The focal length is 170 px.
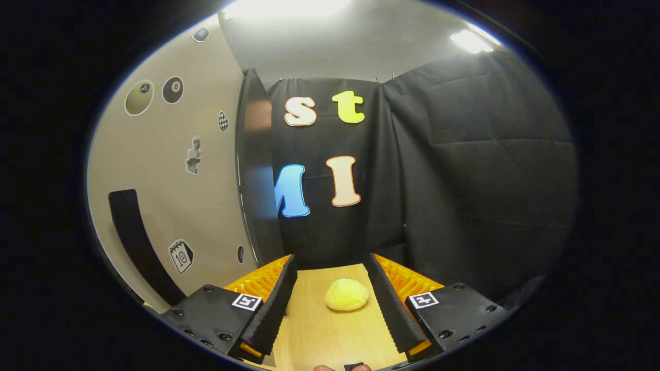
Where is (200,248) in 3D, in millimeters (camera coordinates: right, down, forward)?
(-180, 92, 160)

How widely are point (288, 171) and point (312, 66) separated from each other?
0.95m

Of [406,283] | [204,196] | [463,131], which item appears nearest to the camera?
[406,283]

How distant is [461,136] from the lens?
55.1 centimetres

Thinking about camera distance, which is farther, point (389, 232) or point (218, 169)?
point (389, 232)

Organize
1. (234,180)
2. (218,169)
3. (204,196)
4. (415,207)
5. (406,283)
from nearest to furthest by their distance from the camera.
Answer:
1. (406,283)
2. (204,196)
3. (218,169)
4. (234,180)
5. (415,207)

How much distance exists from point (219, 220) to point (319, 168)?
68.9 cm

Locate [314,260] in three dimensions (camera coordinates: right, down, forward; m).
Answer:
(-0.099, 0.480, 0.900)

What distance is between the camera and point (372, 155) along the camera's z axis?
0.94m

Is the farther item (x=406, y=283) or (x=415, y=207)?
(x=415, y=207)

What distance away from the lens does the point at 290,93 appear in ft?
2.75

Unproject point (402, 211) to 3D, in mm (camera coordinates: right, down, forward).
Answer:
(412, 140, 876)

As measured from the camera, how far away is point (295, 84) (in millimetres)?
847

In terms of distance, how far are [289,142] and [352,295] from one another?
0.87 meters

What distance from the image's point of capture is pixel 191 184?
163mm

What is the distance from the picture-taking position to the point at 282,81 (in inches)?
32.35

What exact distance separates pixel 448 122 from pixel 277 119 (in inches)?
35.78

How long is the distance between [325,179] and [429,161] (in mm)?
571

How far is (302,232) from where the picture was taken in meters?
0.88

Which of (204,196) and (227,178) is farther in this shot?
(227,178)

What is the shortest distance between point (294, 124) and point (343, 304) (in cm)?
99.7

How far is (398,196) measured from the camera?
0.88 metres

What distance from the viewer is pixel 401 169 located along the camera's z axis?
0.88 meters
